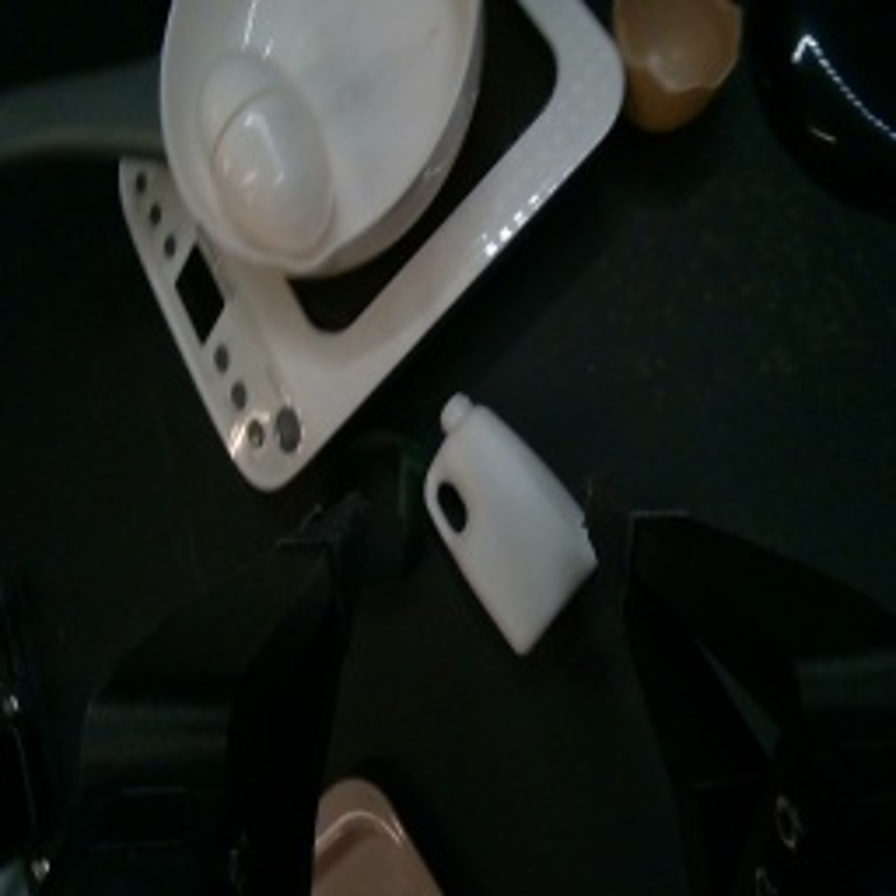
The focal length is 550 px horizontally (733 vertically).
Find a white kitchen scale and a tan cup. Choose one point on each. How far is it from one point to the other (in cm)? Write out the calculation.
White kitchen scale: pixel (323, 383), depth ~ 20.7 cm
Tan cup: pixel (684, 47), depth ~ 20.2 cm
Offset across the image ~ 16.4 cm
Depth offset = 20.7 - 20.2 = 0.5 cm
Total distance = sqrt(offset across the image**2 + depth offset**2) = sqrt(16.4**2 + 0.5**2) = 16.4 cm
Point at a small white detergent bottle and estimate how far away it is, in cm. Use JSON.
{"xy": [509, 523], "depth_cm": 19.2}
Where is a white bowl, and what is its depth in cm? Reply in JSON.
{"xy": [323, 124], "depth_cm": 21.0}
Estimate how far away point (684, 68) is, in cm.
20.2
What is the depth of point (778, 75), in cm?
20.2
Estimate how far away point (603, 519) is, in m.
0.134
